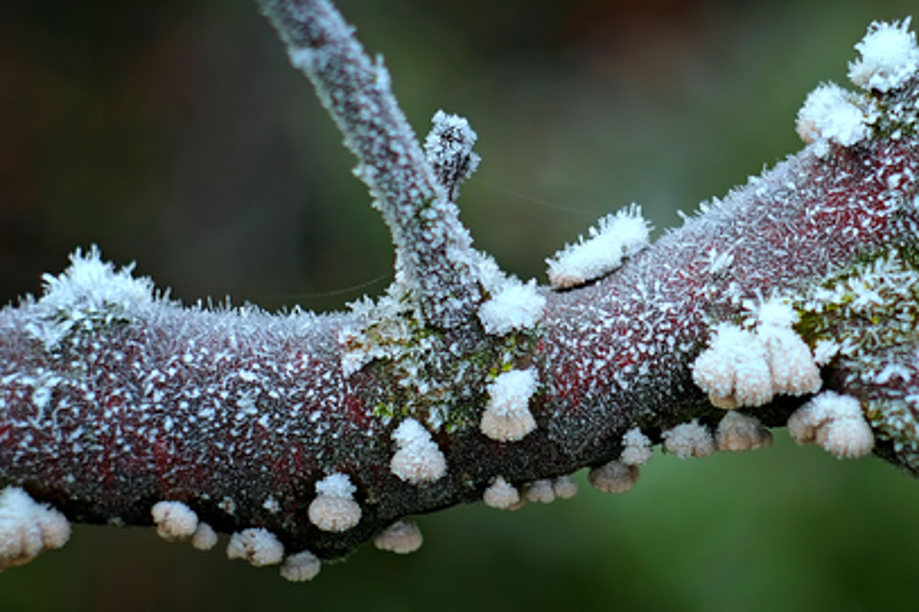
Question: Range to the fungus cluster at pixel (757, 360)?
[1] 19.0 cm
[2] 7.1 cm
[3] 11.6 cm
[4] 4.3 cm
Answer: 1

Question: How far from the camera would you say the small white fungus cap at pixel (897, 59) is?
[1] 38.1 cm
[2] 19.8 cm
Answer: 2

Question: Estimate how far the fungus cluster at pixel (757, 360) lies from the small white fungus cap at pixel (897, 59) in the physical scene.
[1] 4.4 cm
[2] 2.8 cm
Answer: 1

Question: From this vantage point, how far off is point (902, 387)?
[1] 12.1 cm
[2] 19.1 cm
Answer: 2

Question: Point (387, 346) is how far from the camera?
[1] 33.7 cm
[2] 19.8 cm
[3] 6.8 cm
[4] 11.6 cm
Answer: 2

